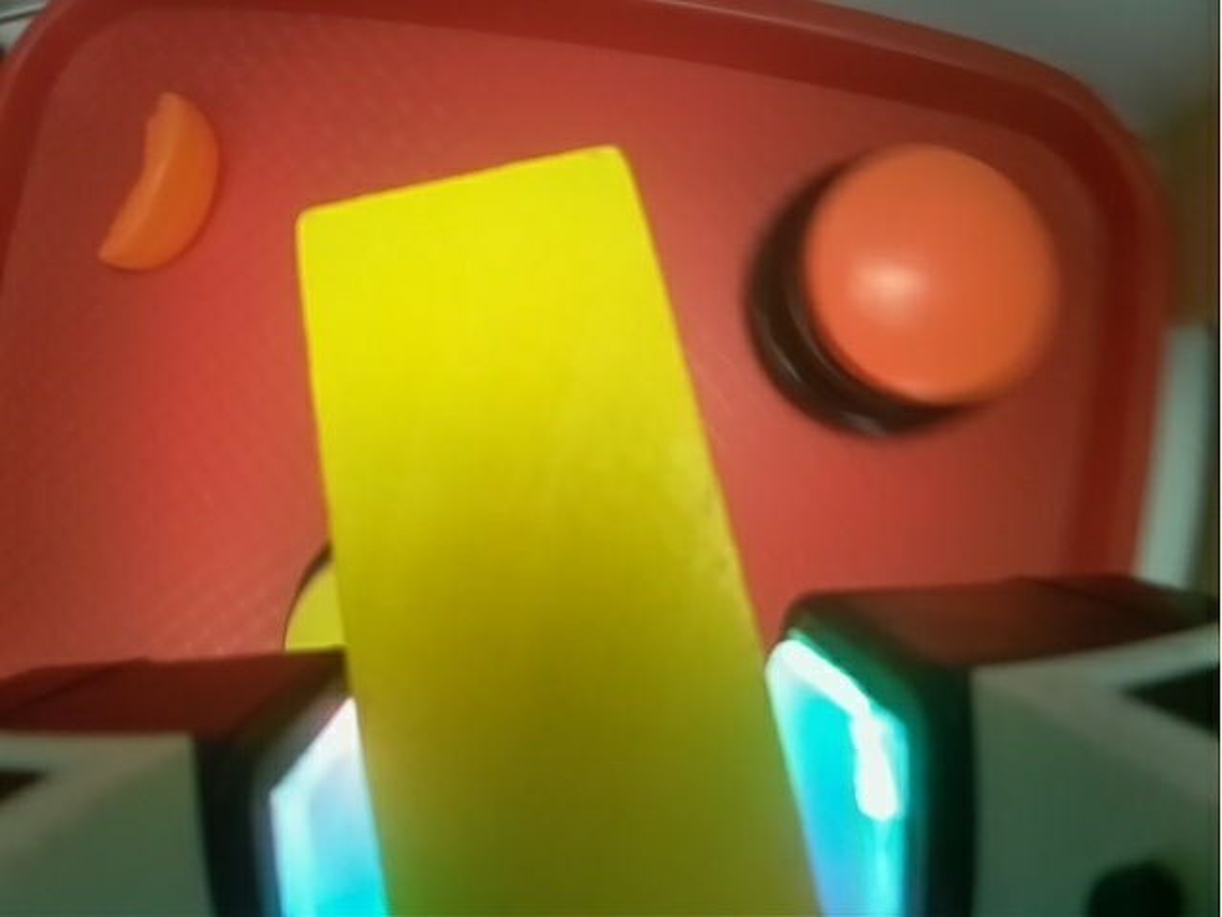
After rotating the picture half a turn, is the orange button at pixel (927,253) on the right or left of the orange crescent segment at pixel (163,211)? left
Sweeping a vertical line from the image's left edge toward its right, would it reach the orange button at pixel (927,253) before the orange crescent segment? no
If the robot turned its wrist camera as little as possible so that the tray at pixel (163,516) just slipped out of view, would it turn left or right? right
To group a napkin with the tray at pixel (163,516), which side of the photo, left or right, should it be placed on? left
